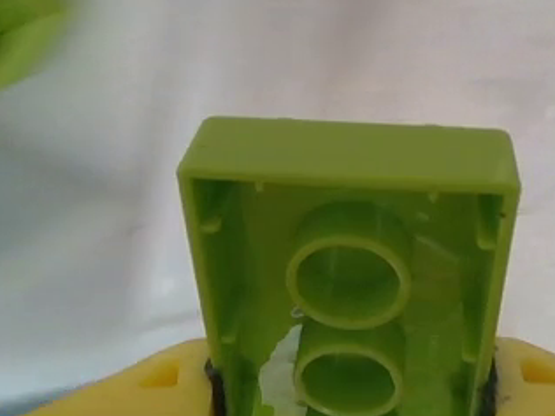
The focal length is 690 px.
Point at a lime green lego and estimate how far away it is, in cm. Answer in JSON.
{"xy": [350, 243], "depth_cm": 7.2}
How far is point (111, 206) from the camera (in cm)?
21.0
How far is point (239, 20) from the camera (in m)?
0.18
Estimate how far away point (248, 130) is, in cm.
7.5
